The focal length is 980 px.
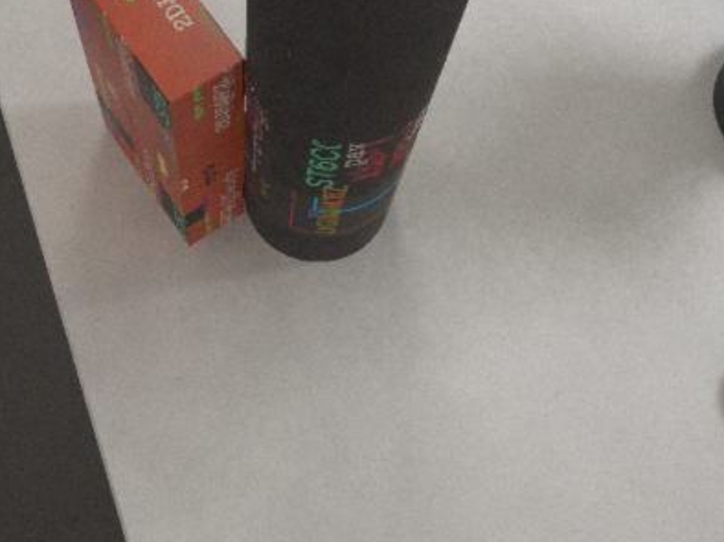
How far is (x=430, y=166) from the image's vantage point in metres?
0.611

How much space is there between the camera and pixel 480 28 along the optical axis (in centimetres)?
64.6

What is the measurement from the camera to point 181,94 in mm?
415

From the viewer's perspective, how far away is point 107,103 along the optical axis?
0.542m

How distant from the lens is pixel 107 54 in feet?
1.524

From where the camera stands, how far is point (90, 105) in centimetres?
59.8
